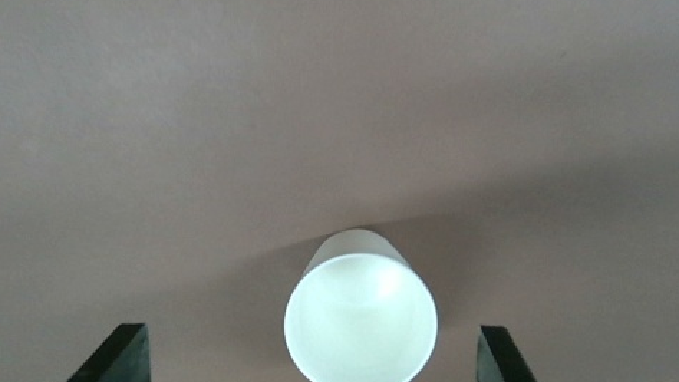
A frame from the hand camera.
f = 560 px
Question: Is 10 centimeters more than the distance from the fingertips to the white cup? (Y/N)
Answer: N

